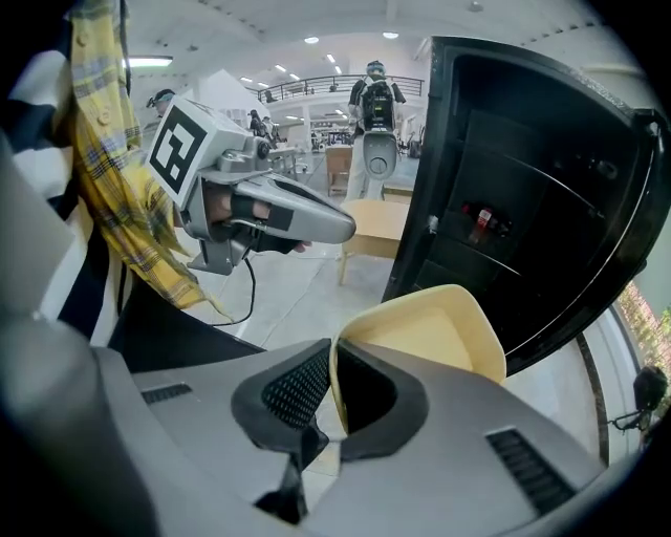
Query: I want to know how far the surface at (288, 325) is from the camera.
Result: about 80.8 cm
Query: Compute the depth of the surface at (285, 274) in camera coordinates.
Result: about 107.5 cm
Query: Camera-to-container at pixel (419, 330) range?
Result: about 13.4 cm
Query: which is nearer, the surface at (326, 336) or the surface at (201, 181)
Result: the surface at (201, 181)
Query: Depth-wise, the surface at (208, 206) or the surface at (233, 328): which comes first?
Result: the surface at (208, 206)
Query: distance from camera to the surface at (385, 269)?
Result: about 110.0 cm
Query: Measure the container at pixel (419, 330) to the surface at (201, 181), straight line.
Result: about 21.3 cm
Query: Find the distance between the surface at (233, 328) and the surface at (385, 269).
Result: about 104.4 cm
